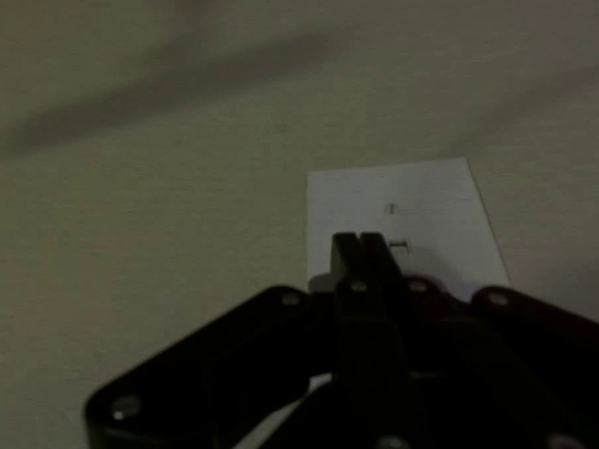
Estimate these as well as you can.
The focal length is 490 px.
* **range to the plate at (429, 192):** 24.3 cm
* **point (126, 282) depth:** 23.4 cm
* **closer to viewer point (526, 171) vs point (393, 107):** Point (526, 171)
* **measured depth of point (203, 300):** 22.1 cm
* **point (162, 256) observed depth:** 24.2 cm
